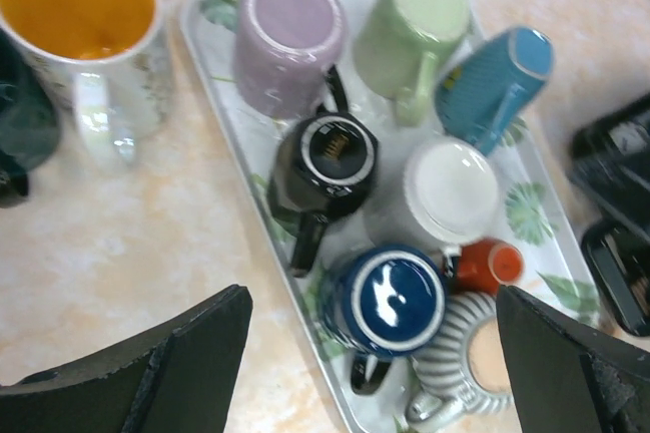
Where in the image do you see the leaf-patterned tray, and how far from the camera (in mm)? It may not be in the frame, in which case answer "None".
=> <562, 242>, 477 millimetres
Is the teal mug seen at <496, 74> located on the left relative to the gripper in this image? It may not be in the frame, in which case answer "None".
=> No.
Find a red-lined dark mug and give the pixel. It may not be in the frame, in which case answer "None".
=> None
